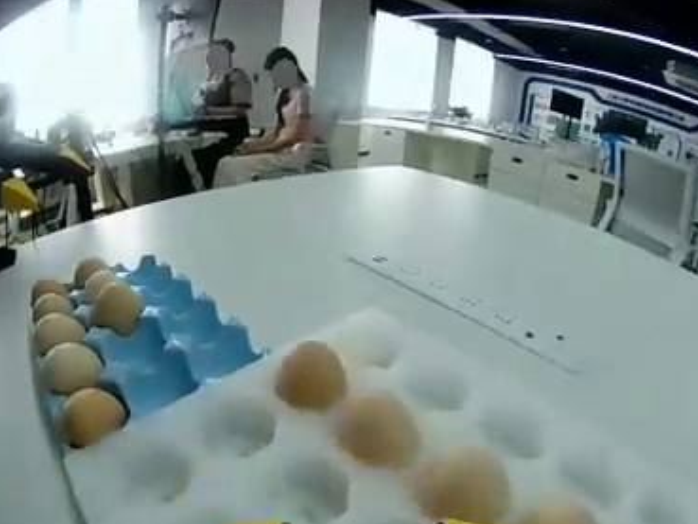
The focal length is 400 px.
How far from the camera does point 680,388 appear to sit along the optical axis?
10.55 inches

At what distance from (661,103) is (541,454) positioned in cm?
824.2

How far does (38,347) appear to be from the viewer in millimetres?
214

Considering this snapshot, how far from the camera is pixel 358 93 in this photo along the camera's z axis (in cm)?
456.0

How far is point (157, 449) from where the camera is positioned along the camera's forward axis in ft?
0.537

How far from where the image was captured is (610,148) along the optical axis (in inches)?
78.58

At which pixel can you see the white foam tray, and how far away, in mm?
[226, 439], 176 mm

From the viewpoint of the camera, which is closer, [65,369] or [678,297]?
[65,369]

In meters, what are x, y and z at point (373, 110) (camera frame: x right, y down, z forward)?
(0.336, -2.230, 5.525)

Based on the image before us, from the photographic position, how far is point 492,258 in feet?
1.686

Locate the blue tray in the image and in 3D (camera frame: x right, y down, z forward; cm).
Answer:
(159, 354), at (-12.8, 5.8, 24.1)

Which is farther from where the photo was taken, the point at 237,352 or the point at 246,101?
the point at 246,101

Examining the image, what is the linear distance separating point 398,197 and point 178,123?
1410 mm

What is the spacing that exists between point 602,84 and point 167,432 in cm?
831.1

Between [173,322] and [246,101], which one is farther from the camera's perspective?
[246,101]

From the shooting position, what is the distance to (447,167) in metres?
3.612

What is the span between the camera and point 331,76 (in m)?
4.173

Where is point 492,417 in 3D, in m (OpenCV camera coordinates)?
(0.081, 0.084, 0.199)

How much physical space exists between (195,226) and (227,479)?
19.13 inches
